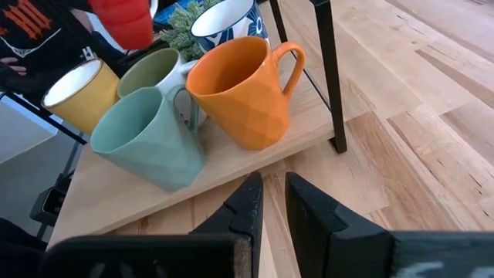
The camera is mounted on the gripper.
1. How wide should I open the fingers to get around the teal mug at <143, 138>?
Around 11.4 centimetres.
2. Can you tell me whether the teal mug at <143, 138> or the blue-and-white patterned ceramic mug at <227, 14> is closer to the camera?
The teal mug.
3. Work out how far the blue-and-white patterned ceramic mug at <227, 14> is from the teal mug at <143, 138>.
Around 18.9 centimetres.
